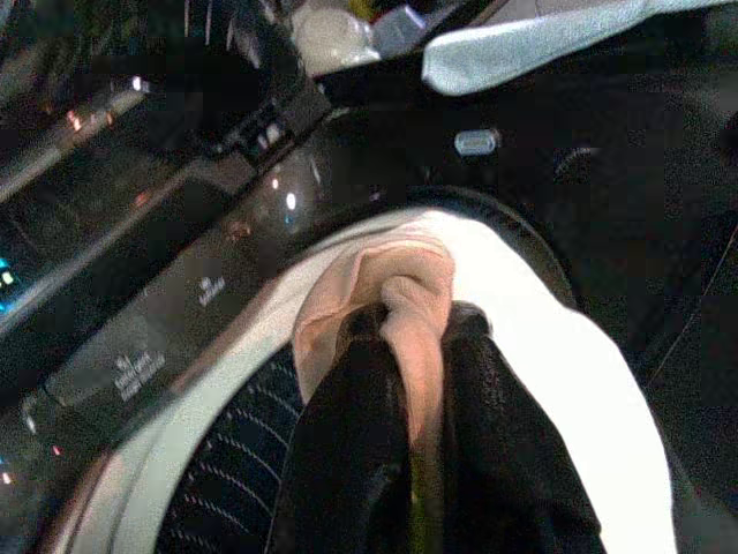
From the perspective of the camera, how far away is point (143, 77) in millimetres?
310

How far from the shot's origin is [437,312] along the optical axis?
0.08m

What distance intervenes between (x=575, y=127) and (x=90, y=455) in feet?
1.47

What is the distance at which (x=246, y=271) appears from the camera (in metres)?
0.44

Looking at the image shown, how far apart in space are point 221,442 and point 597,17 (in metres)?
0.43

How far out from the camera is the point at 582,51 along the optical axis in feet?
0.86

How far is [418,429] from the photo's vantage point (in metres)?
0.07

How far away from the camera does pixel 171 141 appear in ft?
1.10

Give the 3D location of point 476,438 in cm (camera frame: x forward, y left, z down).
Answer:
(6.2, -1.4, 2.1)

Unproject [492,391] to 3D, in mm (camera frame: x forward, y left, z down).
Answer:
(67, -17, 16)

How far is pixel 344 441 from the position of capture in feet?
0.20

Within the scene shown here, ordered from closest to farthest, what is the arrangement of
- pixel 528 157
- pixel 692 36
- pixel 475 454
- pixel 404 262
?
pixel 475 454
pixel 404 262
pixel 692 36
pixel 528 157

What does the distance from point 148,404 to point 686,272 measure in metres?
0.42

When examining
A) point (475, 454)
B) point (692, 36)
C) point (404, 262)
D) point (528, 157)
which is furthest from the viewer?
point (528, 157)

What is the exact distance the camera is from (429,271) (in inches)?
3.55

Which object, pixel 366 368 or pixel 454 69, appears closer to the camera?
pixel 366 368

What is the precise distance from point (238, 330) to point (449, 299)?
37.9cm

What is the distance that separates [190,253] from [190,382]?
0.393 ft

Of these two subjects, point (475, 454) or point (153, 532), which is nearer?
point (475, 454)

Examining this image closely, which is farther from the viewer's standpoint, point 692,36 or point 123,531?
point 123,531

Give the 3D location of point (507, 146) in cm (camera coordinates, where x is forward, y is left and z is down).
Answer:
(33.4, -9.7, -9.4)

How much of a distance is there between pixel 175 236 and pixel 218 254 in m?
0.04

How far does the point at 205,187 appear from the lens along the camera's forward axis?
0.37m
